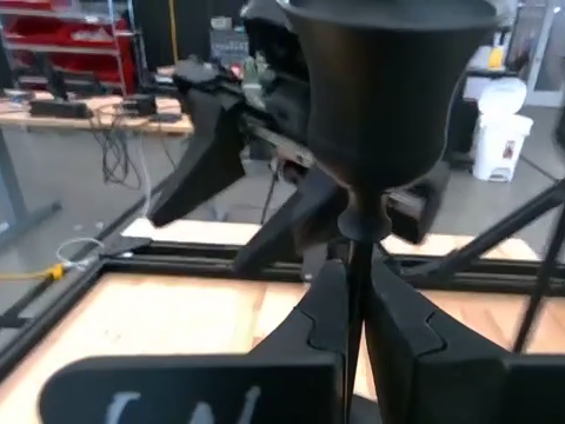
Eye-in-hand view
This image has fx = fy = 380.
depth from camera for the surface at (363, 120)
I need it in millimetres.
Approximately 73mm.
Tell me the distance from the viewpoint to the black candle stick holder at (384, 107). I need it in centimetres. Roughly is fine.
Approximately 7cm.
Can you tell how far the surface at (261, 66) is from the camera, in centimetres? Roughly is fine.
Approximately 22cm.
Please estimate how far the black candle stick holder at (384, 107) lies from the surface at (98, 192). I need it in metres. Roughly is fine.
Approximately 3.34m.
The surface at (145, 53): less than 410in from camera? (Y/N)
Y.
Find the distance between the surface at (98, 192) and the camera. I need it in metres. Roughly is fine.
Approximately 3.09m.
